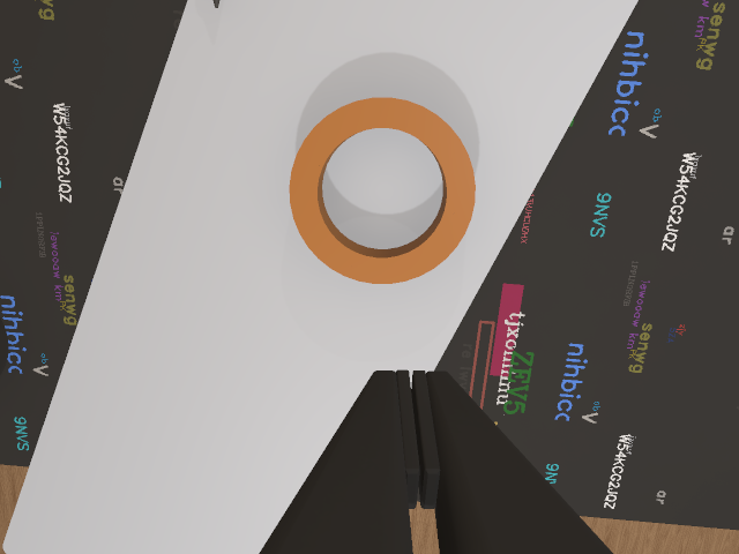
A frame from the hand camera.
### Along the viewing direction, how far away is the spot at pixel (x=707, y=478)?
39.4cm.

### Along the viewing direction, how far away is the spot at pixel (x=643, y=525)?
150.4cm.

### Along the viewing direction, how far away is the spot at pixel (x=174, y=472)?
40.8cm.

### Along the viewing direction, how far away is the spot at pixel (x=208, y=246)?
36.0cm.

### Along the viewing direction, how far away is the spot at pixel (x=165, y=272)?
36.6cm.

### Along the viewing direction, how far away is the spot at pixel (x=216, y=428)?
39.7cm.

